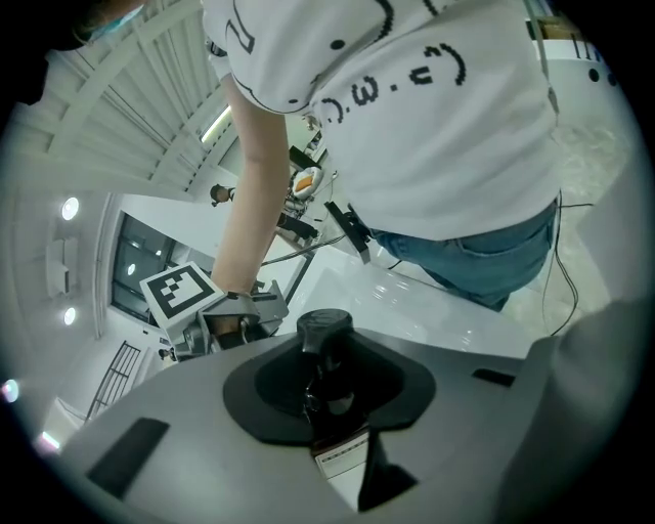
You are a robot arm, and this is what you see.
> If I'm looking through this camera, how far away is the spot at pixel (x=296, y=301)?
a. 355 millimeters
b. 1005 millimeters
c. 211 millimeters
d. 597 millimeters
d
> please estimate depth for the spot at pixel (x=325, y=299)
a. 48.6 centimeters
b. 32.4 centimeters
a
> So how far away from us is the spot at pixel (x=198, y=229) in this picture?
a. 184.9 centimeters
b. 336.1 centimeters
b
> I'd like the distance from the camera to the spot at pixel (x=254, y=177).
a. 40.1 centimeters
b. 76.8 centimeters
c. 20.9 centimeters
c
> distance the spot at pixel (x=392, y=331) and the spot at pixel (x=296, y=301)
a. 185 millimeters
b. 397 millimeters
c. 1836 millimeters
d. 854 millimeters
b
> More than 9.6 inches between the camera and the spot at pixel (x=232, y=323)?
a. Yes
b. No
b
